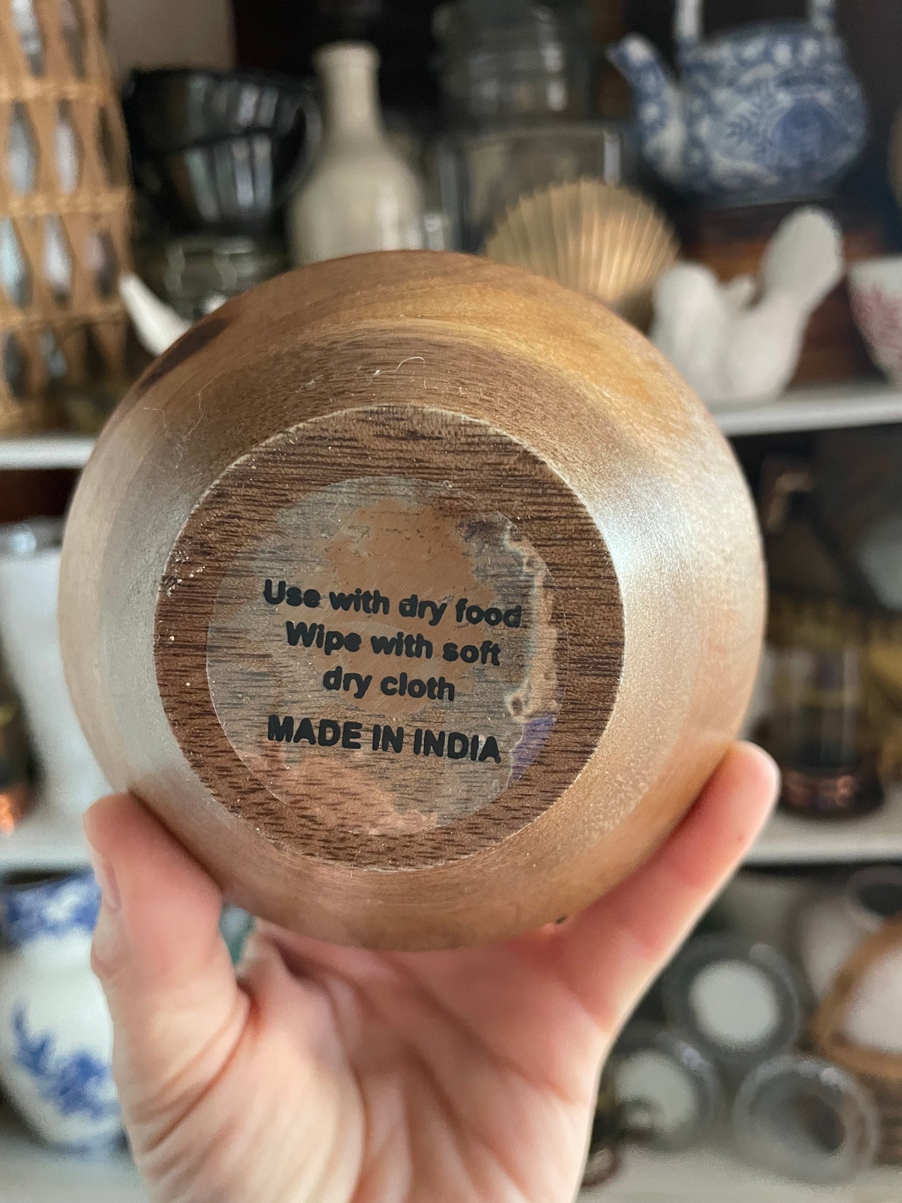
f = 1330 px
Operator: Measure the scallop shell ornament for me, longest side.
Robot: 4.6 inches
Operator: What is the distance between the camera and the scallop shell ornament?
Robot: 34.0 inches
Operator: How far is the glass jar @ x=522, y=167 from where the picture was taken?
Robot: 35.4 inches
Operator: How much distance separates the camera from the white ceramic vase @ x=355, y=170?
Robot: 34.5 inches
